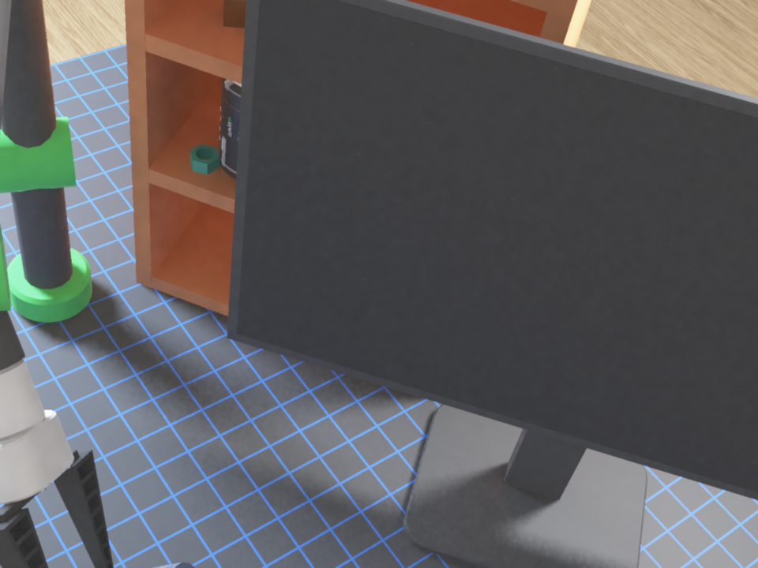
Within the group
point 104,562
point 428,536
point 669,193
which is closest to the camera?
point 669,193

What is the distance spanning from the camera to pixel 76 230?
1159 mm

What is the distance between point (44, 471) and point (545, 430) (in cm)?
43.1

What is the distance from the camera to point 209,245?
1149mm

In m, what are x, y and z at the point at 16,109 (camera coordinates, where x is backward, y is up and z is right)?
(-0.901, 0.150, -0.310)

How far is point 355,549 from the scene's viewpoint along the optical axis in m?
0.953

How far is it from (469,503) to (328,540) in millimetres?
138

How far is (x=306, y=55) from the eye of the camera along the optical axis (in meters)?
0.703

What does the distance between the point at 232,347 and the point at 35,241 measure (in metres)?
0.221

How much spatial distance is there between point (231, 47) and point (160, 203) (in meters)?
0.230

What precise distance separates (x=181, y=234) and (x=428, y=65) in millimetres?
539

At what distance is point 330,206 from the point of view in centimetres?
79.6

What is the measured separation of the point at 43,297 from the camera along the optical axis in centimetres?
104.8

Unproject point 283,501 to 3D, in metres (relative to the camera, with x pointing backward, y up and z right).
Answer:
(-0.975, -0.201, -0.089)

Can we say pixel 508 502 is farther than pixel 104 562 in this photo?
Yes

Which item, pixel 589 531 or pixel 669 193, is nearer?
pixel 669 193

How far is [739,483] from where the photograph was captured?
2.962 ft

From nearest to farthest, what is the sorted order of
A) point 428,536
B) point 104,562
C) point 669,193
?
point 669,193, point 104,562, point 428,536

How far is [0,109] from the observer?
723 mm

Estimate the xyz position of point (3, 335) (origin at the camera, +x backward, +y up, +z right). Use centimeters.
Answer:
(-68.1, -3.3, -24.3)

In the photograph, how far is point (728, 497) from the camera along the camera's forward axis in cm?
104.9

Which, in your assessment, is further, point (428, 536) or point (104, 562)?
point (428, 536)

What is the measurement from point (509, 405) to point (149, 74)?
0.425 m
